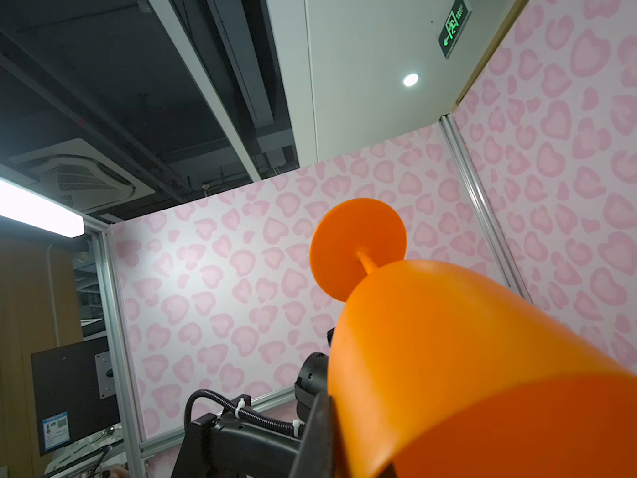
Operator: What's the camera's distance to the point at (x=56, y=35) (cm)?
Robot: 230.7 cm from the camera.
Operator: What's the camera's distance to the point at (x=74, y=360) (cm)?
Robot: 86.9 cm from the camera.
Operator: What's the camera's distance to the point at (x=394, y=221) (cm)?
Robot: 21.6 cm from the camera.
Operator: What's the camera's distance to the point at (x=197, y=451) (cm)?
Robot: 41.1 cm from the camera.
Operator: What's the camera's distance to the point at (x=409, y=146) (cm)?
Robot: 92.8 cm from the camera.
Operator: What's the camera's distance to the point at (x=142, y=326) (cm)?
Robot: 83.4 cm from the camera.
